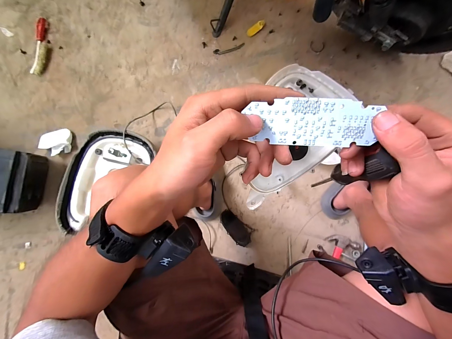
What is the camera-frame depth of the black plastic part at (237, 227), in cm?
67.9
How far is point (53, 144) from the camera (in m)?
0.70
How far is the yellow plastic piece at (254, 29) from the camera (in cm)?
75.4
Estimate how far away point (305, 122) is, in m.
0.16
